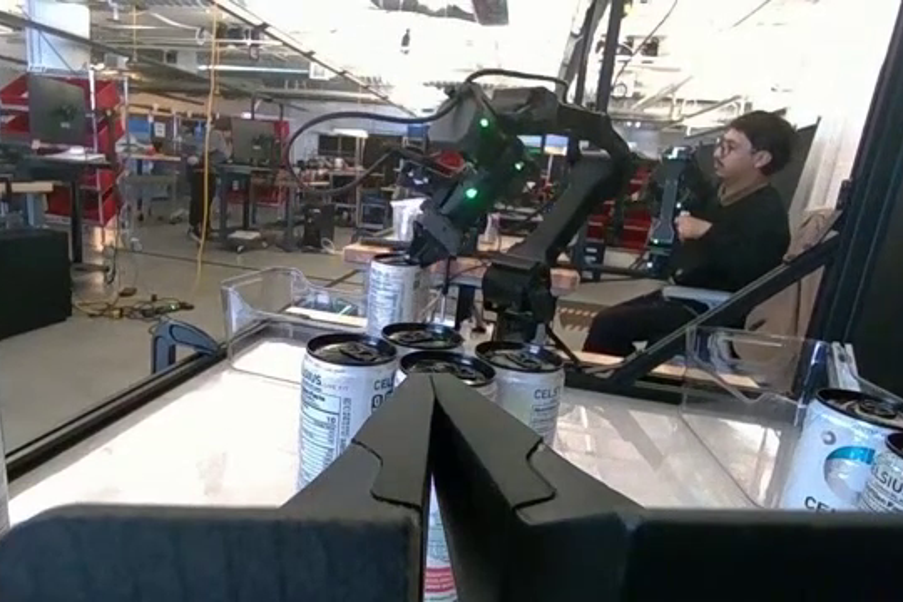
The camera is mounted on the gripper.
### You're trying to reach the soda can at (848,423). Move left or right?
I'd say right.

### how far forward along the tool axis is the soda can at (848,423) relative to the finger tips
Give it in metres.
Around 0.153 m forward.

